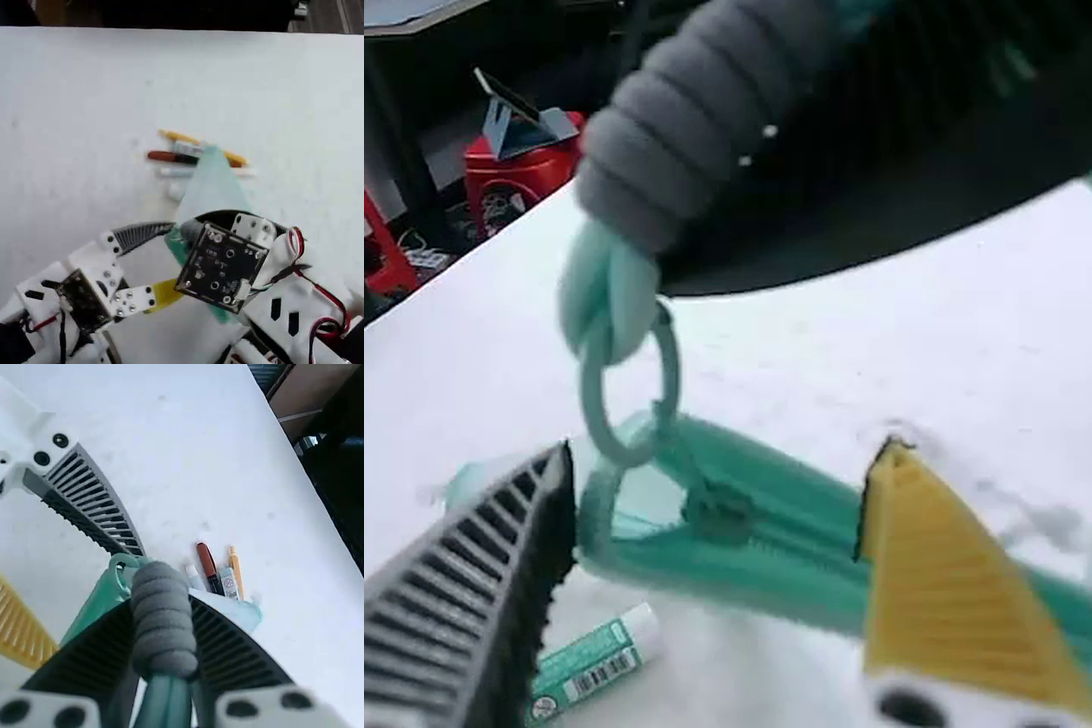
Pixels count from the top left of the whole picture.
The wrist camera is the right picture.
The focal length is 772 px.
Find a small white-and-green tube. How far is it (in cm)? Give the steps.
Position in the image: (587, 670)
Edges: (574, 641), (603, 687)
Apparent size = sqrt((603 - 574)**2 + (687 - 641)**2) = 54 px
Real size ~ 2.0 cm
Depth = focal length * real size / apparent size = 772 * 2.0 / 54 = 28.6 cm
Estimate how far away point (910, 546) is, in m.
0.10
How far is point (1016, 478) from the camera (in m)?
0.34
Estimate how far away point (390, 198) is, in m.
2.21
